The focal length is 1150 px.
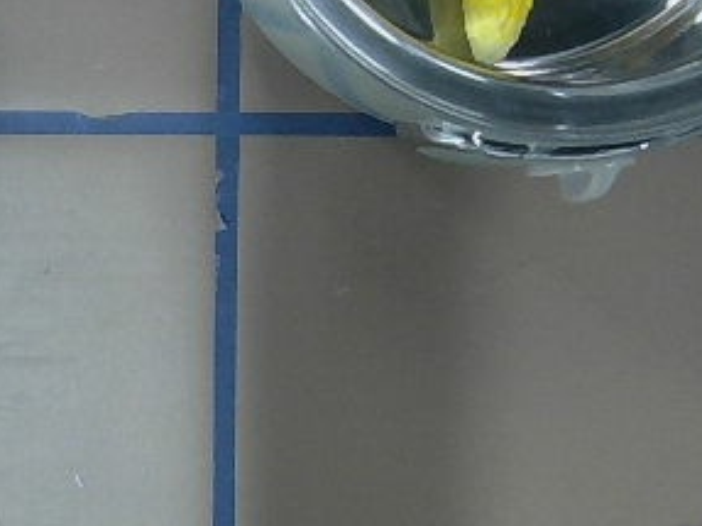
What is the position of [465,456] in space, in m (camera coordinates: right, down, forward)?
(0.052, 0.088, 0.527)

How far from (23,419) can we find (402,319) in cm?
17.4

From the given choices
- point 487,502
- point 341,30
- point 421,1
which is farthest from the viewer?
point 487,502

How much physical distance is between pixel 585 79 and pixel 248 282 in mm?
174

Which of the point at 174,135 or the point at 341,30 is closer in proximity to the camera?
the point at 341,30

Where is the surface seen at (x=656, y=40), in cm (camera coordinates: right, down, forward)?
(11.1, -8.1, 43.2)

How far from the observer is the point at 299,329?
0.506 meters

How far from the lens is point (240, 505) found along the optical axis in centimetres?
51.8

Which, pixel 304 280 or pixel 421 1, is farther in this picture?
pixel 304 280

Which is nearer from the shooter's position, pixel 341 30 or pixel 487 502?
pixel 341 30

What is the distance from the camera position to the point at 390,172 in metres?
0.497

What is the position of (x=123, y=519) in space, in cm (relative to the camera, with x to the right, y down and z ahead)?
(-10.4, 11.7, 51.3)

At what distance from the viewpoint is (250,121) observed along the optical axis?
486 millimetres

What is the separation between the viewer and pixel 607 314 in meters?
0.522

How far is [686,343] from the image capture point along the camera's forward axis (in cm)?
53.0

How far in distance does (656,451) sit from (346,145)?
7.95 inches

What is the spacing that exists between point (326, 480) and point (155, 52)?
205mm

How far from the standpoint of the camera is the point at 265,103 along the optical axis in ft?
1.591

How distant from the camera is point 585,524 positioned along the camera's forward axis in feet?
1.774

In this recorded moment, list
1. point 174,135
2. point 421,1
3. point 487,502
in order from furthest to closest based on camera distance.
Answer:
point 487,502
point 174,135
point 421,1

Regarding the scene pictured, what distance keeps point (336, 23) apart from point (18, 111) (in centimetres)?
18.2

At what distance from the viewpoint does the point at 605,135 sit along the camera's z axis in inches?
14.45

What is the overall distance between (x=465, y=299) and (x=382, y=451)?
79 mm
